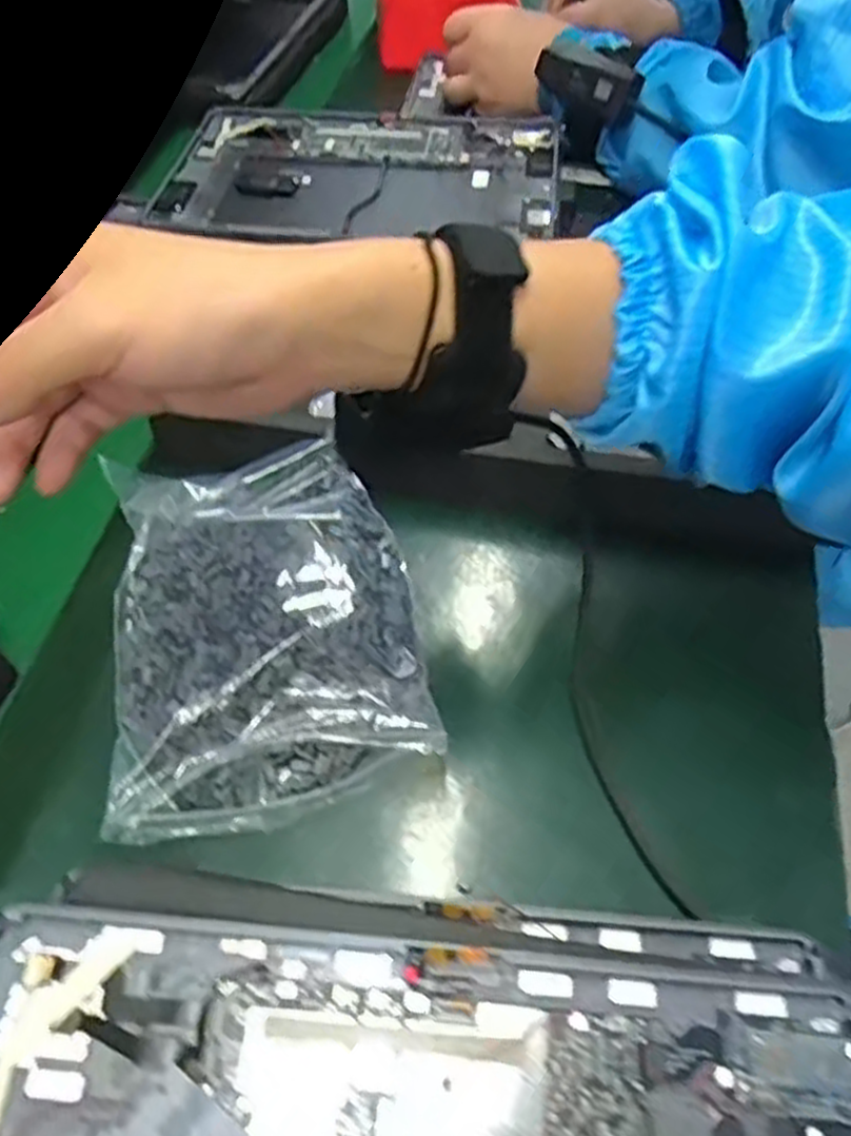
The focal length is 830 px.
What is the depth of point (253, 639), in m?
0.391
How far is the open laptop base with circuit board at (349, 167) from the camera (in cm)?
55.6
